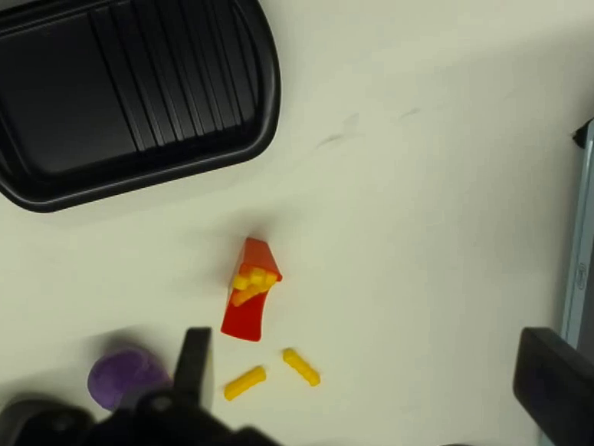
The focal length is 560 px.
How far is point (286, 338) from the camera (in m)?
0.59
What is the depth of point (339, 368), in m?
0.61
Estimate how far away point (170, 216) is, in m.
0.52
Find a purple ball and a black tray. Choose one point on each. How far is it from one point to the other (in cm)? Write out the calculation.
Purple ball: at (128, 371), depth ≈ 54.9 cm
Black tray: at (114, 94), depth ≈ 45.8 cm
Offset across the image ≈ 24.0 cm
Depth offset = 54.9 − 45.8 = 9.1 cm
Total distance = √(offset across the image² + depth offset²) = √(24.0² + 9.1²) = 25.7 cm
